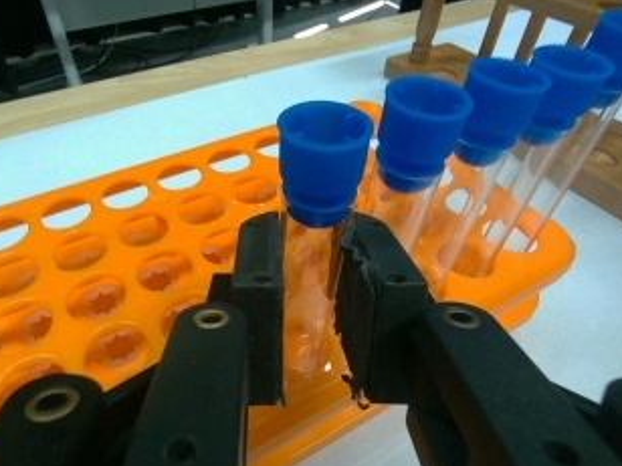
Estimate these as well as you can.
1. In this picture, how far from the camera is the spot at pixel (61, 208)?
Around 15.9 cm.
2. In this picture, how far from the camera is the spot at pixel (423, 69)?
Around 33.5 cm.
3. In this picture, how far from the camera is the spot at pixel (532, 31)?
Around 30.2 cm.
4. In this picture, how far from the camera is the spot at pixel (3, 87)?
Around 130.7 cm.
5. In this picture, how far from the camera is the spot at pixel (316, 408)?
Around 10.9 cm.
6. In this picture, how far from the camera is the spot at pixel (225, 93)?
Around 32.7 cm.
